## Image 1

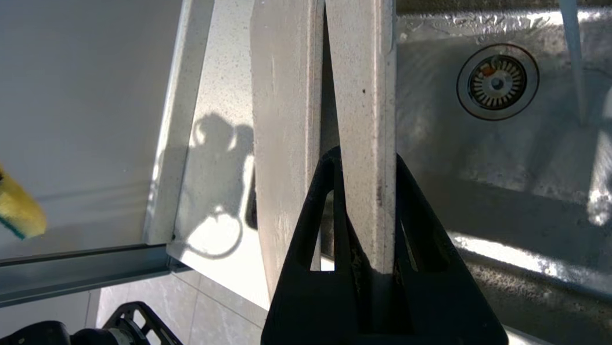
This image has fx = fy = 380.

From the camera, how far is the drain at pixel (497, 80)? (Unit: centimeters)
55.2 cm
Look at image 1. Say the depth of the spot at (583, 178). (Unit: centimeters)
48.3 cm
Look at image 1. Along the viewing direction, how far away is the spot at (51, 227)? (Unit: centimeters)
54.1 cm
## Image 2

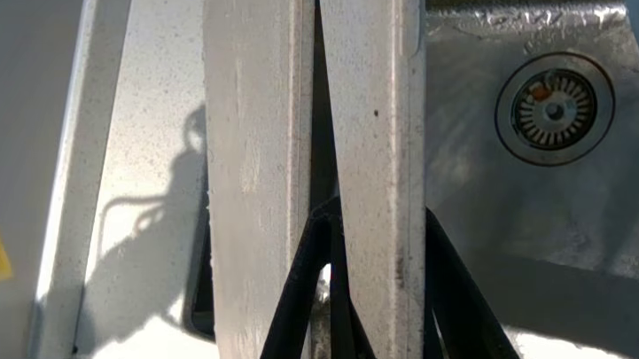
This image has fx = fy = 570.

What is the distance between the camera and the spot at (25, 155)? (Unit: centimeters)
59.1 cm
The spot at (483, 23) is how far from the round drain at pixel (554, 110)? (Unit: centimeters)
12.9 cm
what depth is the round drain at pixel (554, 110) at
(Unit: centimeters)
59.3 cm
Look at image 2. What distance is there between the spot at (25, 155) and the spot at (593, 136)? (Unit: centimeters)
57.5 cm
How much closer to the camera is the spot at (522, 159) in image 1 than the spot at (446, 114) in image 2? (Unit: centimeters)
13.1 cm
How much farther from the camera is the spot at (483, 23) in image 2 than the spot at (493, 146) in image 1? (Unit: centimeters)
9.7 cm
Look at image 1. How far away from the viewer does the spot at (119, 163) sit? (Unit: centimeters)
58.4 cm
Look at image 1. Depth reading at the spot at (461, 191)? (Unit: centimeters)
57.0 cm
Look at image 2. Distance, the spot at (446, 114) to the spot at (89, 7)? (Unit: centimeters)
40.5 cm
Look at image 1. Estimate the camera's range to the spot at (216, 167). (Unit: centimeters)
59.9 cm
